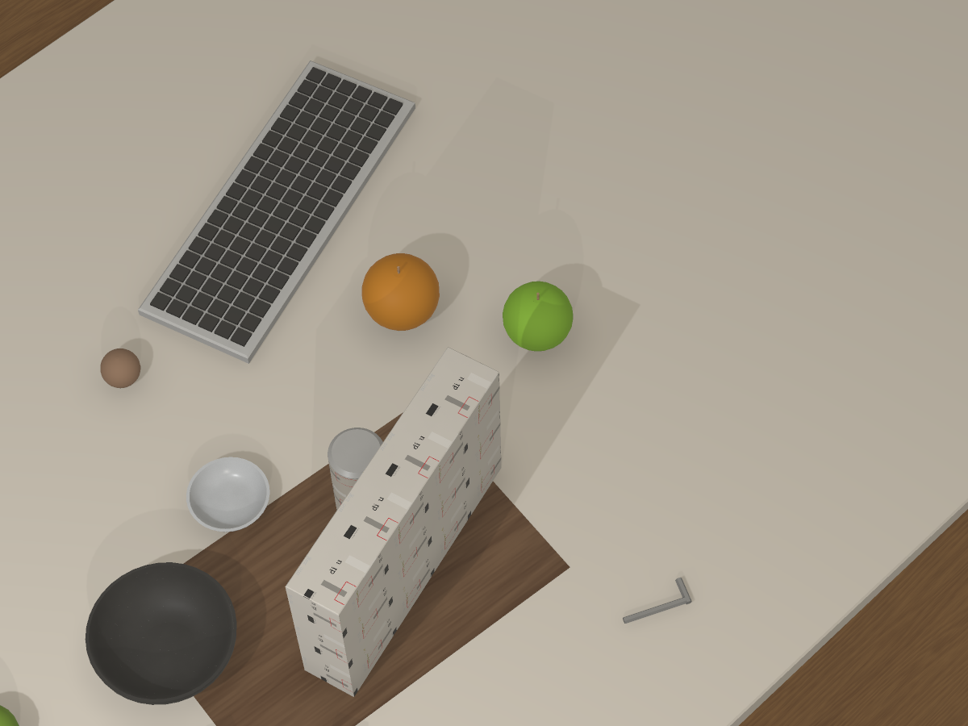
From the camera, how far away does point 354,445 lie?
1.970 m

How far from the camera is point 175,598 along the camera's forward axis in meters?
2.030

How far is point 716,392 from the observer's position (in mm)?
2146

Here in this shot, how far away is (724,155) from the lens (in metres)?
2.293

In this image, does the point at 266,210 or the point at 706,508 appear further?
the point at 266,210

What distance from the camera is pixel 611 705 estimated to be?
198.1cm

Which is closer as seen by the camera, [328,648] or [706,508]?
[328,648]

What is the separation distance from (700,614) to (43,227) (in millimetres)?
801

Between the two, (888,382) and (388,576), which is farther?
(888,382)

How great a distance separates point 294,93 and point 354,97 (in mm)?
66

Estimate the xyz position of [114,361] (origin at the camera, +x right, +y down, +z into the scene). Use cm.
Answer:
(-36.5, -0.1, 213.0)

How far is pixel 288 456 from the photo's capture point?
2.118 metres

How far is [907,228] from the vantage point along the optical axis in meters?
2.241

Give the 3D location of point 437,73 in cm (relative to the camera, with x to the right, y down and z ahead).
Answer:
(-5.1, -31.7, 235.5)

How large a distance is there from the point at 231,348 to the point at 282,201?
18.3 centimetres

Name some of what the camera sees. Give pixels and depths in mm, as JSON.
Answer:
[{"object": "box", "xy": [398, 522], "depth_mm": 1870}, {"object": "bowl", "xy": [227, 494], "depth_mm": 2093}]

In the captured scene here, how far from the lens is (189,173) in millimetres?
2292

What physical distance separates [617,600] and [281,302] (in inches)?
18.36
